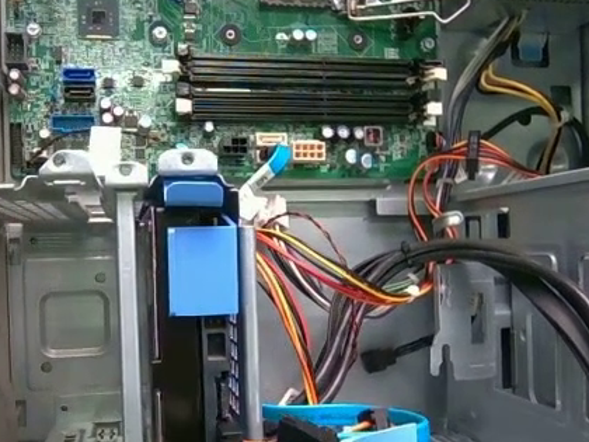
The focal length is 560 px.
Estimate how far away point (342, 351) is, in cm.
27.3
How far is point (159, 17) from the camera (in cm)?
30.5
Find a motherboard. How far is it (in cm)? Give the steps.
Location: (163, 30)
Opposite edges: (4, 45), (435, 45)
Size in pixels = 435 - 4 = 431 px
Real size ≈ 24.5 cm
Depth = focal length * real size / size in pixels = 560 * 24.5 / 431 = 31.8 cm
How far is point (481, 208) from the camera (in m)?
0.299
